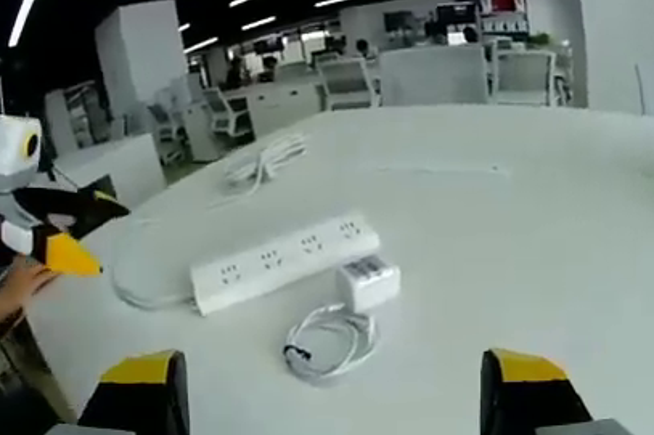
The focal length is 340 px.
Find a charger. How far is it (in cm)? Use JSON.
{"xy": [368, 283], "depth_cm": 27.6}
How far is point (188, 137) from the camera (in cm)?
381.3
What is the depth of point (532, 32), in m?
4.327
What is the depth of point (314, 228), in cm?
37.8
